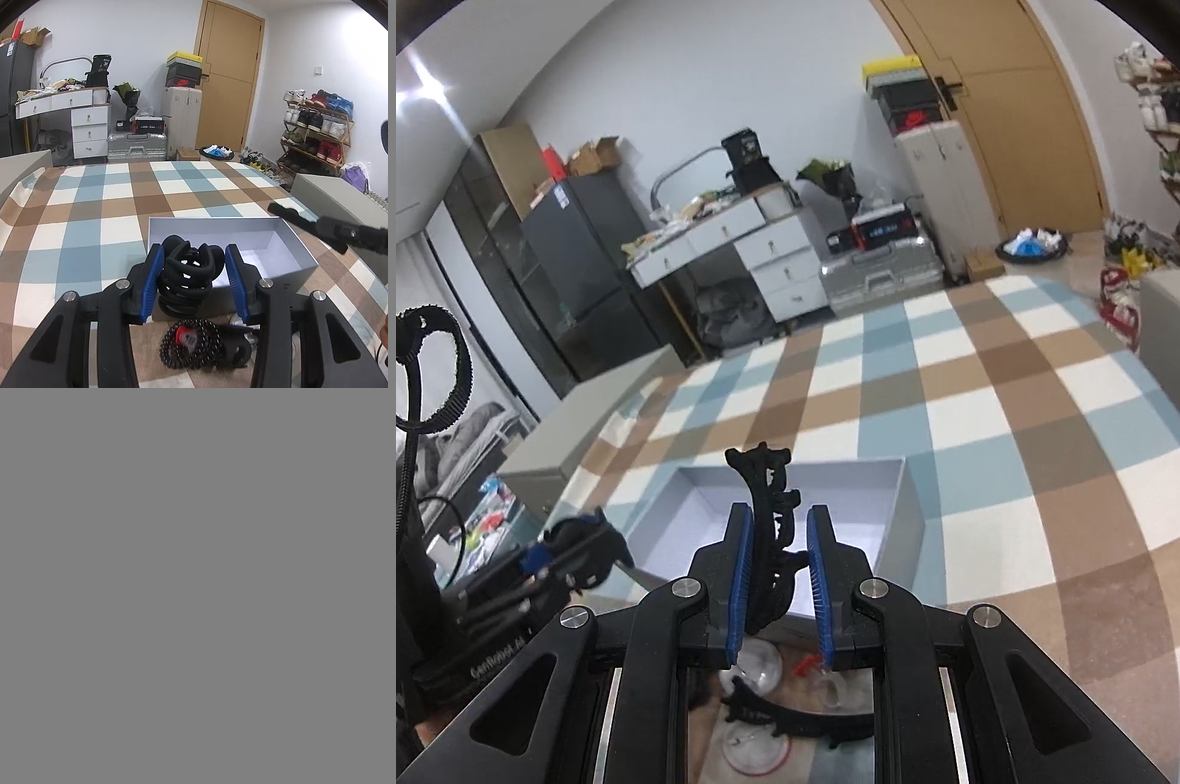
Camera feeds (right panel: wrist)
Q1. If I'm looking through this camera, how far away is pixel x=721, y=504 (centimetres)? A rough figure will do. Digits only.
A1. 28

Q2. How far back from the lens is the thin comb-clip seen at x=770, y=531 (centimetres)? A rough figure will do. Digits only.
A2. 12

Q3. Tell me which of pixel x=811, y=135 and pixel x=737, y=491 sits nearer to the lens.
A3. pixel x=737, y=491

